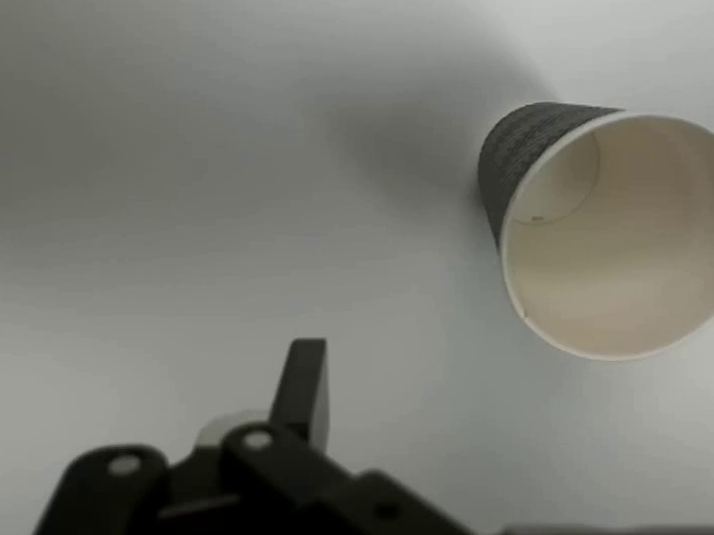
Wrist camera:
<question>How far would I have to move to get from the mug seen at [630, 242] to the point at [278, 10] in a straight line (cm)? Digits only.</question>
<answer>19.0</answer>
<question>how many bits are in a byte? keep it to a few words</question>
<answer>eight bits</answer>
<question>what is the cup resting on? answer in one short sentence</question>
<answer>the cup is on a plain whitish surface.</answer>
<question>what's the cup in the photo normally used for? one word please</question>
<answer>drinking</answer>
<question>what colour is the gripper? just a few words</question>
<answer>black or very dark</answer>
